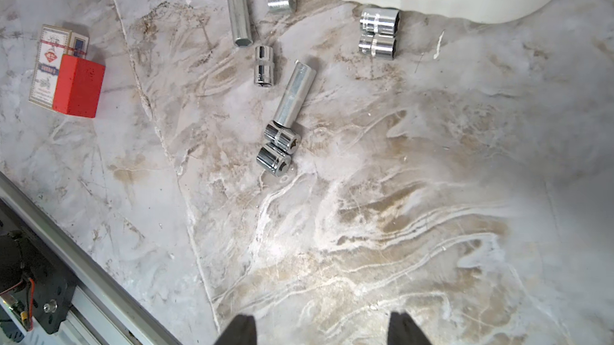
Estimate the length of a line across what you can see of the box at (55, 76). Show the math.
Actual size ~ 8.7 cm
Edges: (49, 108), (66, 29)
Apparent size = sqrt((66 - 49)**2 + (108 - 29)**2) = 81 px
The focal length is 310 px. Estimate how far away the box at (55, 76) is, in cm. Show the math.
Depth = focal length * actual size / apparent size = 310 * 8.7 / 81 = 33.3 cm
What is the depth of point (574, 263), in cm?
18.0
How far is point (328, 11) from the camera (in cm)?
24.8
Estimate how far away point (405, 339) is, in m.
0.080
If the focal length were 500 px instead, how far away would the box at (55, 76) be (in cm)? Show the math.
Depth = focal length * actual size / apparent size = 500 * 8.7 / 81 = 53.7 cm
